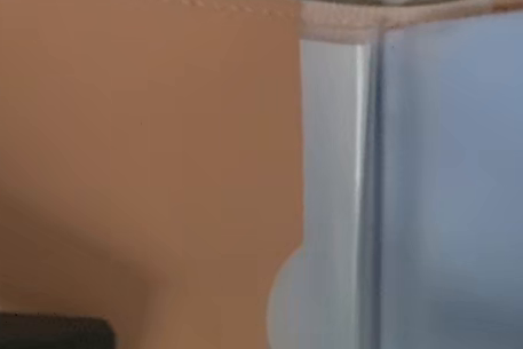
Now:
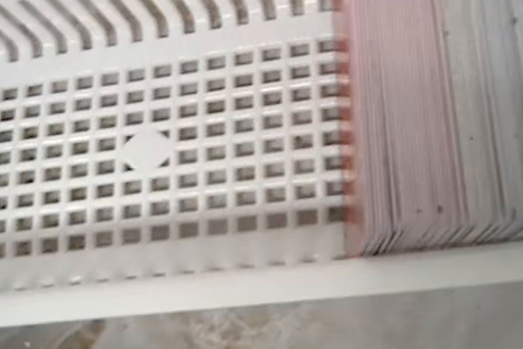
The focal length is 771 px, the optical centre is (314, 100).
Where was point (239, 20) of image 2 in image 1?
out of view
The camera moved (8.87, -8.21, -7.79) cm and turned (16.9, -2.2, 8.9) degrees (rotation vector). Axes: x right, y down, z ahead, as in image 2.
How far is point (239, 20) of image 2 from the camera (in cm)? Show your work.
Match in image 1: out of view, so can't triangulate
Estimated depth ~ 26.3 cm
